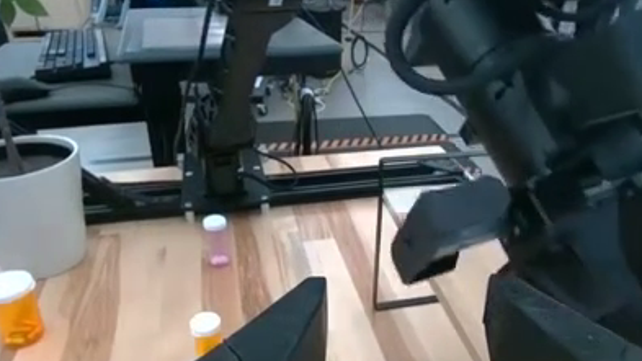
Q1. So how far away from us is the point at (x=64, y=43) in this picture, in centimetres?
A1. roughly 136.1 centimetres

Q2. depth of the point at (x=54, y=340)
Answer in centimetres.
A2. roughly 54.6 centimetres

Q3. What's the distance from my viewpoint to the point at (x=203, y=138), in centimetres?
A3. roughly 73.6 centimetres

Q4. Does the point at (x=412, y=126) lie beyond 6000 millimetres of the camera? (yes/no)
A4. no

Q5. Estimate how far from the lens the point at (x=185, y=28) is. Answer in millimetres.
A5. roughly 1234 millimetres

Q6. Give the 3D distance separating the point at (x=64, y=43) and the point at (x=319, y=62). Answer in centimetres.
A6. roughly 65.4 centimetres

